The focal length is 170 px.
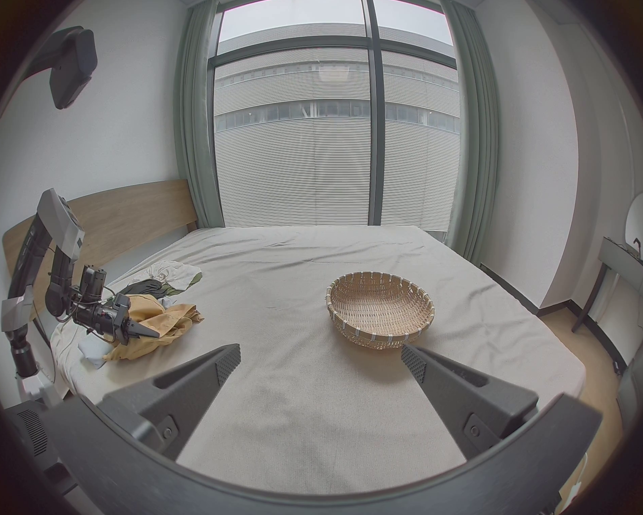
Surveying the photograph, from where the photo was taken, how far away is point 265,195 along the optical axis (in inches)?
56.40

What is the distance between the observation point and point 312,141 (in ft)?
4.162

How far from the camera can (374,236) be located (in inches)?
44.46

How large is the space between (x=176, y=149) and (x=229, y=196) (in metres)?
0.679

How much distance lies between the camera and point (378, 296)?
53.5 centimetres

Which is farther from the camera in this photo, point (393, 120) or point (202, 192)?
point (202, 192)

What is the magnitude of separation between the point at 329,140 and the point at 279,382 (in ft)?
5.062

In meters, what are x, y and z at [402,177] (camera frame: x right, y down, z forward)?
(0.645, -0.637, 1.259)

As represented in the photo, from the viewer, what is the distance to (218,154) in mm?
1294

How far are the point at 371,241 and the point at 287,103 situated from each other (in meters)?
1.303

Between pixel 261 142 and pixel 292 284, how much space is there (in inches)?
51.16

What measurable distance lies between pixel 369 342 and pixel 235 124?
1.792 m

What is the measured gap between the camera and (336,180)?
4.548ft

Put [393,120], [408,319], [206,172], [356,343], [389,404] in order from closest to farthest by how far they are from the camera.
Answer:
[389,404]
[356,343]
[408,319]
[393,120]
[206,172]

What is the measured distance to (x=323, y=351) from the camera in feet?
1.186

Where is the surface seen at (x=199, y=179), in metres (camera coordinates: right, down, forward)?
(-1.030, -0.662, 1.219)

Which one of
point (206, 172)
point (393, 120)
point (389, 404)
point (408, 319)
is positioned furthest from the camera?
point (206, 172)

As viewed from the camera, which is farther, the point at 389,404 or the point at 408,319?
the point at 408,319

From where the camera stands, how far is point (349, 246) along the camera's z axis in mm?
959

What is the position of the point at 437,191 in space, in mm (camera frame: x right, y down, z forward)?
(976, -561, 1264)

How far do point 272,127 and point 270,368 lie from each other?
63.35 inches

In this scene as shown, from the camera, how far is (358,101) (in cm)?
112.5

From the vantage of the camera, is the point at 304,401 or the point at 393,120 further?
the point at 393,120
